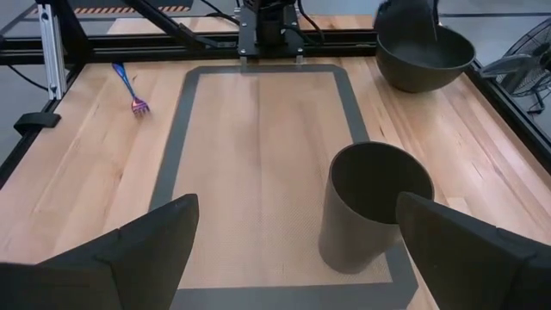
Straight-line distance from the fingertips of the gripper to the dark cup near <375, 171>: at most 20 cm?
yes

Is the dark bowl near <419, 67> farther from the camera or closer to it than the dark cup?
farther

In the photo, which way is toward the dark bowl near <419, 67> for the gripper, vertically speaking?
up

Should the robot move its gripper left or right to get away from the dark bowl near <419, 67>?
left

